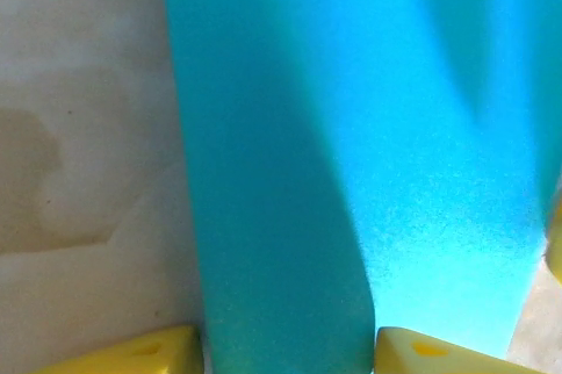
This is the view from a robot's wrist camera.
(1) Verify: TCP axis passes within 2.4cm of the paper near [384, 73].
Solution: Nope
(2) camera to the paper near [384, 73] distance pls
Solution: From the lens, the paper near [384, 73] is about 9.3cm away.
